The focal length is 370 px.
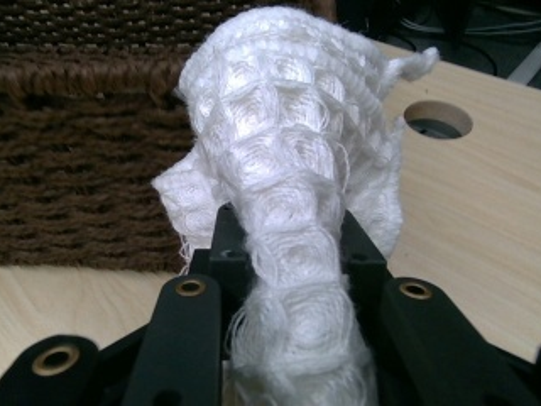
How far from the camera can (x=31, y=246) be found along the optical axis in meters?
0.190

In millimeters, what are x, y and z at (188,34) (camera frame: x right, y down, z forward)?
(-82, -167, 358)

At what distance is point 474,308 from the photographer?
0.194 m

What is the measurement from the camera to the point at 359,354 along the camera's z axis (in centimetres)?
6.9

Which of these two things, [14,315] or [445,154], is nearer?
[14,315]

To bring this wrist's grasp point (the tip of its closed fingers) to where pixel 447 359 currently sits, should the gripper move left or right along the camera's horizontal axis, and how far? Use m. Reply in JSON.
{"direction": "right", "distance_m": 0.025}

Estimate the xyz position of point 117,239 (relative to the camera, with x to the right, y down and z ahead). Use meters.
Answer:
(-0.079, 0.019, 0.183)

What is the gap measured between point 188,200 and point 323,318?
0.053m

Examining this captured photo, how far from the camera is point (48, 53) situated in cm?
37.1

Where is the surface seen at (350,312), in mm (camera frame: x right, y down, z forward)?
(15, 20, 70)

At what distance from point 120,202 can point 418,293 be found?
0.438ft

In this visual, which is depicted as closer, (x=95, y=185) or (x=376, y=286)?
(x=376, y=286)

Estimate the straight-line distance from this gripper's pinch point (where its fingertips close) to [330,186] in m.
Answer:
0.034

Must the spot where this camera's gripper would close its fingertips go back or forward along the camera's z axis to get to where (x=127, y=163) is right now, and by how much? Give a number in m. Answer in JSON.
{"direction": "forward", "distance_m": 0.032}

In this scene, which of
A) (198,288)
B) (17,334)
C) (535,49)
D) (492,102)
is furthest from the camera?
(535,49)

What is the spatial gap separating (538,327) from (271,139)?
0.184m

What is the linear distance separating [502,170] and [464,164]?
2.4 centimetres

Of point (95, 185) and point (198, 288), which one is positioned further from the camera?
point (95, 185)

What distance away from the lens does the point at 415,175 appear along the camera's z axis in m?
0.256

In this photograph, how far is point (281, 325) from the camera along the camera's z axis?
6.9 centimetres

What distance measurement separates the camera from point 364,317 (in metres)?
0.078

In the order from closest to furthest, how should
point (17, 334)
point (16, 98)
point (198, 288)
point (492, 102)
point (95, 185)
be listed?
point (198, 288) < point (16, 98) < point (95, 185) < point (17, 334) < point (492, 102)

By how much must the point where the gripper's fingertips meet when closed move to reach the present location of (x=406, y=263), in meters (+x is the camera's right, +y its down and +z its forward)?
(0.075, 0.027, 0.099)

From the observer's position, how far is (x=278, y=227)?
77mm

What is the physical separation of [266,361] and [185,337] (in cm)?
1.9

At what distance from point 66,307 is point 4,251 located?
50 mm

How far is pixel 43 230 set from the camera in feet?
0.596
